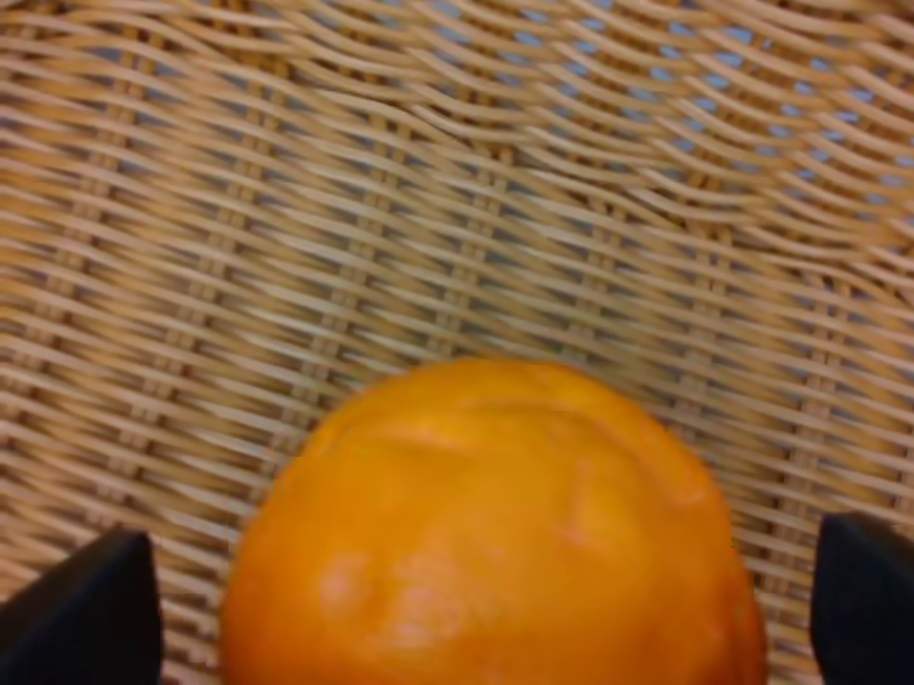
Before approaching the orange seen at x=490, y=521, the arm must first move 0.1 centimeters to the right and 1.5 centimeters up.
